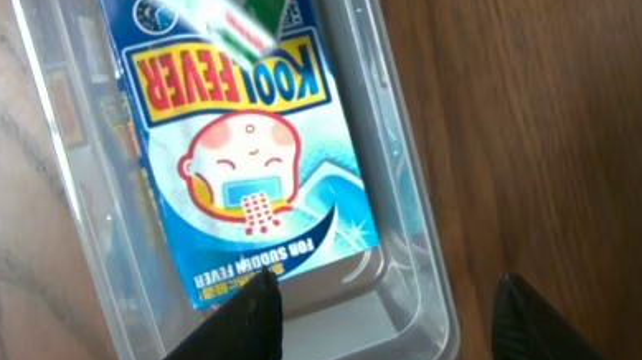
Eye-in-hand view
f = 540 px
[INFO] forward gripper travel left to the blue packet at (250, 161): 166 mm
[INFO] the blue packet at (250, 161) lateral side vs the fingertips: left
